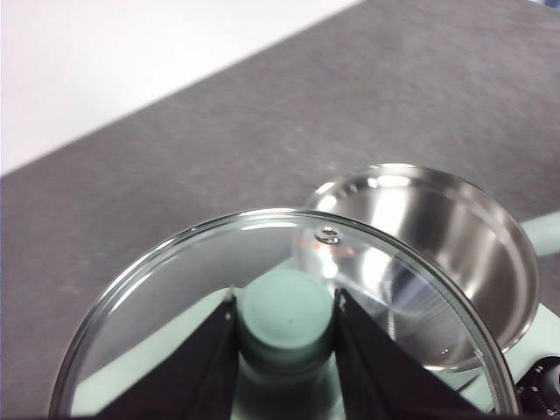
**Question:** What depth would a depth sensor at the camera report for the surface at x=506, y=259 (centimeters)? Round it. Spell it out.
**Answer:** Twenty-eight centimetres

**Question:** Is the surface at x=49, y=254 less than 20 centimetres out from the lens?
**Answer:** No

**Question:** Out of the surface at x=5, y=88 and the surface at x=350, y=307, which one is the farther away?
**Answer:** The surface at x=5, y=88

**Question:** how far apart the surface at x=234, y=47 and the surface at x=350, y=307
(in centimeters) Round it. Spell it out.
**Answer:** Sixty-three centimetres

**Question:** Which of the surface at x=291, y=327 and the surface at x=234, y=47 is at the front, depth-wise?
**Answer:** The surface at x=291, y=327

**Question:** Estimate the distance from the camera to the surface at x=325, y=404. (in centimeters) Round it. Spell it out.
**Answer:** Twelve centimetres

